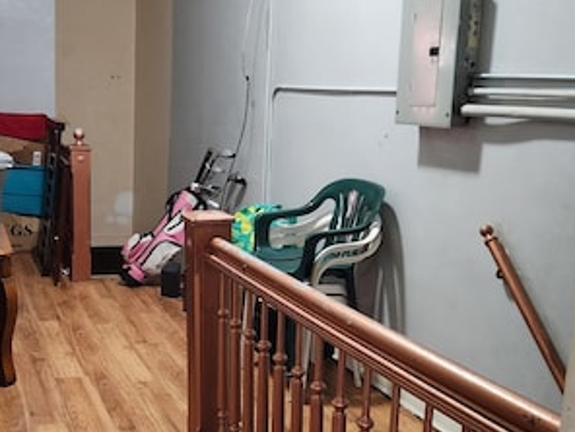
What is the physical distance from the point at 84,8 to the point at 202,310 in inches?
216

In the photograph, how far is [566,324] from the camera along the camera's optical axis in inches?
99.5

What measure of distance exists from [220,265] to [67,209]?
3004 mm

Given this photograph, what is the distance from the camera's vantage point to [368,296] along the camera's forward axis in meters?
3.65

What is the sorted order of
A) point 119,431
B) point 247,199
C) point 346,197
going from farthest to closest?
point 247,199 → point 346,197 → point 119,431

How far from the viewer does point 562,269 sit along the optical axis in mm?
2549

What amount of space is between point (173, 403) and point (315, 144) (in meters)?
1.48

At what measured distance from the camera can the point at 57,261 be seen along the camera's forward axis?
17.0ft

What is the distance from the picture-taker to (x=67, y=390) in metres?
3.42

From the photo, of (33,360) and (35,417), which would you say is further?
(33,360)

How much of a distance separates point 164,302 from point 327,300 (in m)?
3.19

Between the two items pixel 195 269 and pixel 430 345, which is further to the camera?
pixel 430 345

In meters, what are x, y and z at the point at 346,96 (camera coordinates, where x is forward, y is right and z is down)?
(3.77, 0.26, -0.54)

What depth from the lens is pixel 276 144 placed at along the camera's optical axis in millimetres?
4526

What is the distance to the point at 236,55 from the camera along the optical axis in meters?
5.13

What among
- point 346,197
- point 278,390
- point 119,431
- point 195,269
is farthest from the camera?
point 346,197

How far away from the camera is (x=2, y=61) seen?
221 inches

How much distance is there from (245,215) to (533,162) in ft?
5.67

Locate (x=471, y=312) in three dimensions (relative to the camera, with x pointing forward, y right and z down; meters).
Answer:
(2.98, 0.66, 0.35)

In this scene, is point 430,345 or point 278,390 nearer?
point 278,390

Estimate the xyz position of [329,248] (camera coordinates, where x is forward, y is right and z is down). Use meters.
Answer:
(3.36, 0.17, 0.13)

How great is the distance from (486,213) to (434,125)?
0.37 meters

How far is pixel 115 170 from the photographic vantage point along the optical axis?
25.0 feet
